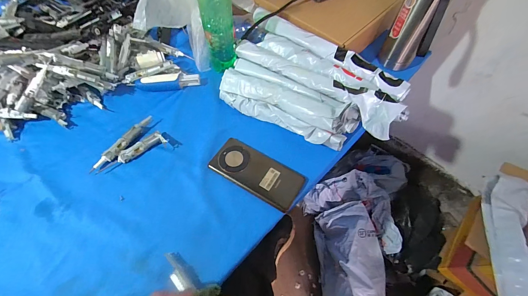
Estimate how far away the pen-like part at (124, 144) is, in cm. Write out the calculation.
Edges: (90, 172), (152, 117)
True size parallel to the image plane ≈ 15.6 cm
Apparent size = √((152 - 90)² + (172 - 117)²) = 83 px
Focal length ≈ 250 px
Distance = focal length · true size / apparent size = 250 · 15.6 / 83 = 47.0 cm
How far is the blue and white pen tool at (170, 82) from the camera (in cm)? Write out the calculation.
Edges: (132, 85), (200, 80)
True size parallel to the image plane ≈ 14.8 cm
Apparent size = √((200 - 132)² + (85 - 80)²) = 68 px
Distance = focal length · true size / apparent size = 250 · 14.8 / 68 = 54.4 cm
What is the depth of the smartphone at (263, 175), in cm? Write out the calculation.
Edges: (218, 150), (296, 197)
True size parallel to the image plane ≈ 16.3 cm
Apparent size = √((296 - 218)² + (197 - 150)²) = 91 px
Distance = focal length · true size / apparent size = 250 · 16.3 / 91 = 44.8 cm
